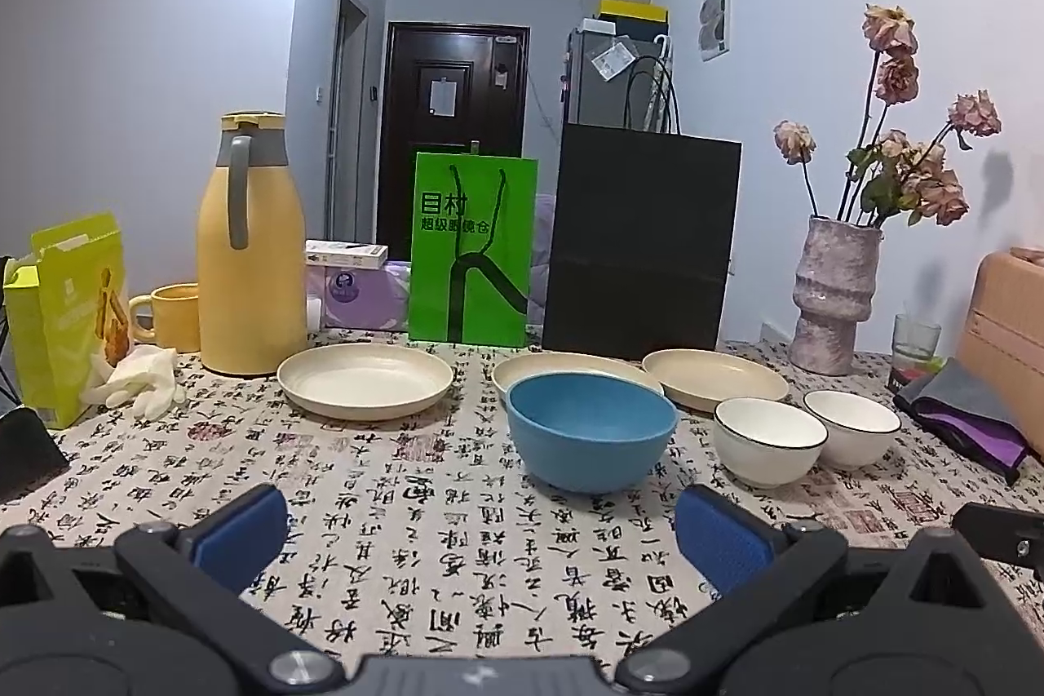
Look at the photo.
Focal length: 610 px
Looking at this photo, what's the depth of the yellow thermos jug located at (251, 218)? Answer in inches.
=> 26.8 in or so.
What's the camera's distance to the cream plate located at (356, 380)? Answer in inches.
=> 29.4 in from the camera.
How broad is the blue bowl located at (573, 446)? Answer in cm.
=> The blue bowl located at (573, 446): about 13.3 cm.
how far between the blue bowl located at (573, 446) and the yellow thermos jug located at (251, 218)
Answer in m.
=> Just about 0.464 m.
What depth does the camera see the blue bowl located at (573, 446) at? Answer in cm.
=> About 47.4 cm.
